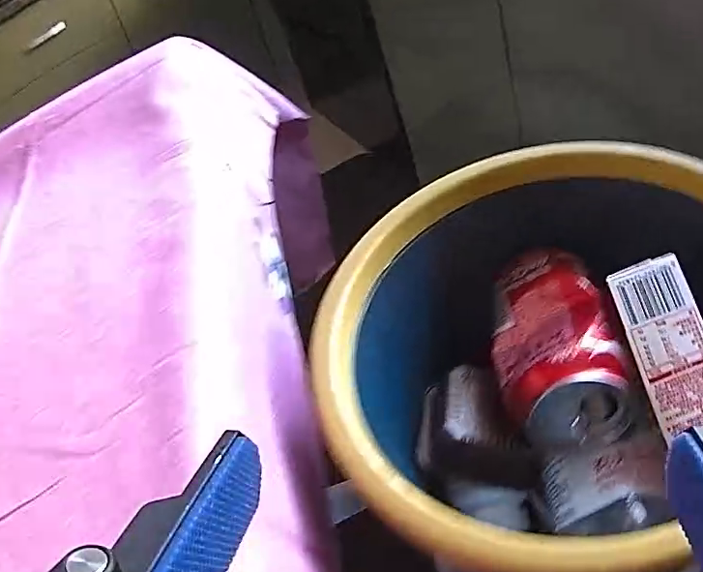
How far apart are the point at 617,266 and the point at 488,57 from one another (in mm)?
532

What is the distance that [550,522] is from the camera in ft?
0.984

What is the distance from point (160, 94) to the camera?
405 mm

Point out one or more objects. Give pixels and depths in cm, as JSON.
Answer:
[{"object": "yellow-rimmed bin", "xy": [354, 327], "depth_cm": 27.9}, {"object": "barcoded carton", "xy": [678, 355], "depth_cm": 24.2}, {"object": "red can", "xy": [557, 345], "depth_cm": 27.6}]

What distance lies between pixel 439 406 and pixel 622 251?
0.140 m

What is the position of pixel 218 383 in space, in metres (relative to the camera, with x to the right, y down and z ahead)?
(-0.048, 0.034, 0.209)

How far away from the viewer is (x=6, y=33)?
4.717 ft

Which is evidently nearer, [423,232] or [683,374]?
[683,374]

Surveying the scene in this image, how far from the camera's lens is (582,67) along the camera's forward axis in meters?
0.601

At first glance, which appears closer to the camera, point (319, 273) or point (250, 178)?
point (250, 178)

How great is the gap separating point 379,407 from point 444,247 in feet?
0.324

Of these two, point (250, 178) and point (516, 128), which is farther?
point (516, 128)

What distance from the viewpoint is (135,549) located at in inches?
3.32

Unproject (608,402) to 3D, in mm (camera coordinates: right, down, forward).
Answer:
(121, 56, 264)

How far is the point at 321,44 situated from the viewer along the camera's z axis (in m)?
1.352

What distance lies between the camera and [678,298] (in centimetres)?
24.9

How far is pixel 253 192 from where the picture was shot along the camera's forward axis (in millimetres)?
386

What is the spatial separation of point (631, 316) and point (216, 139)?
25.5cm
